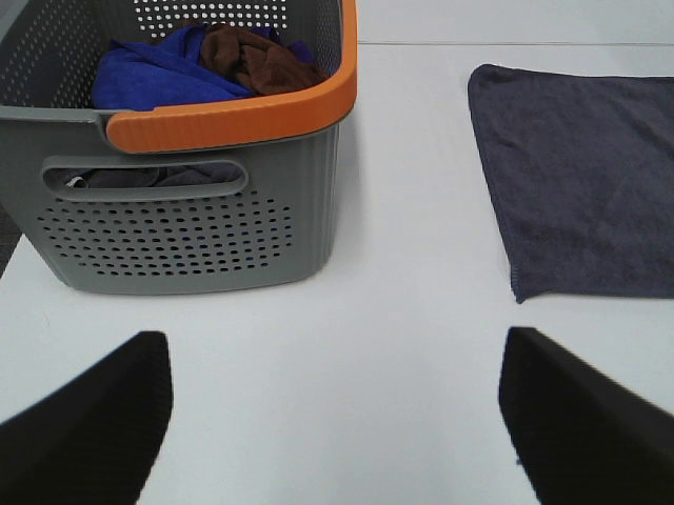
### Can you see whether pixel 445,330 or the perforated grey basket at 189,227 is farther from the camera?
Pixel 445,330.

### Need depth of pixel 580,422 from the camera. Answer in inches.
Roughly 3.5 inches.

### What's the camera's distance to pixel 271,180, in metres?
Roughly 0.334 metres.

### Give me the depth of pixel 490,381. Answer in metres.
Roughly 0.387 metres.

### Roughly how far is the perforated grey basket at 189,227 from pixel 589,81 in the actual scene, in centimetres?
Roughly 53.6 centimetres.

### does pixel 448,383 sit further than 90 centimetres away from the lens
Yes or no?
No.

